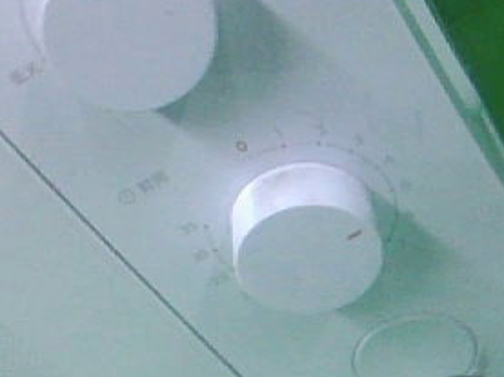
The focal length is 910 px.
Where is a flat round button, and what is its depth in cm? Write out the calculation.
Pixel: (417, 352)
Opposite edges: (353, 366), (478, 350)
Span in the image = √((478 - 353)² + (366 - 350)²) = 126 px
True span ≈ 3.5 cm
Depth = focal length × true span / span in the image = 910 × 3.5 / 126 = 25.3 cm
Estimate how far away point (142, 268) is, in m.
0.239
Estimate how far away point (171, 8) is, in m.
0.181
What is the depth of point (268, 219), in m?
0.212
